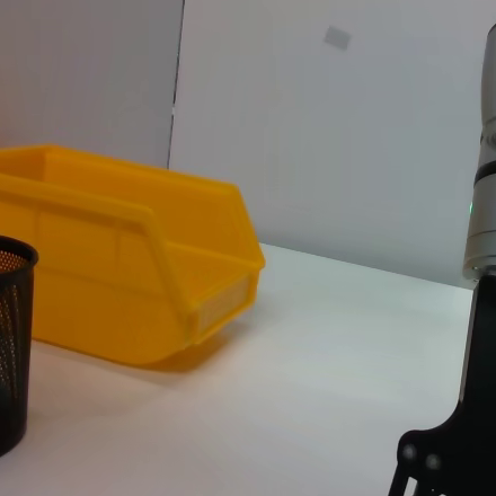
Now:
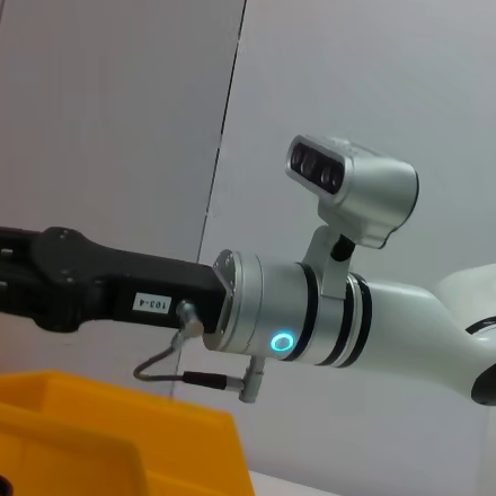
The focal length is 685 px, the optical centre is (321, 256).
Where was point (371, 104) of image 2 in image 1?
out of view
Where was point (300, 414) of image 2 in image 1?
[297, 186]
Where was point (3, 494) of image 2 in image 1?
[28, 259]
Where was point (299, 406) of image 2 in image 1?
[295, 178]
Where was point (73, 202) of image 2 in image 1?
out of view
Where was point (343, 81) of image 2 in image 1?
out of view
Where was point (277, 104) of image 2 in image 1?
out of view
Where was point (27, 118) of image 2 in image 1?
out of view
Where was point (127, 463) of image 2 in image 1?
[143, 230]
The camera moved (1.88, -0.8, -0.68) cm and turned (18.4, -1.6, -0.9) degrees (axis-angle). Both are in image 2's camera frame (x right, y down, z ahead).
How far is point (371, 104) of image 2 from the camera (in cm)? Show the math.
Same point in image 1: out of view, so can't triangulate
Estimated depth ≈ 88.6 cm
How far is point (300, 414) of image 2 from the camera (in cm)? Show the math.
Same point in image 1: (297, 186)
Lens distortion: small
With the camera's turn undone = (297, 186) rotated by (-18.4, 1.6, 0.9) degrees = (315, 408)
Shift in x = 315 - 300 = 15 px
Pixels from centre = 315 - 321 = -6 px
Depth = (focal length · move right - pixels from centre · move ahead) / shift = (685 · 1.88 - (-6) · (-0.68)) / 15 = (1287.8 - 4.08) / 15 = 1283.72 / 15 = 85.6 cm
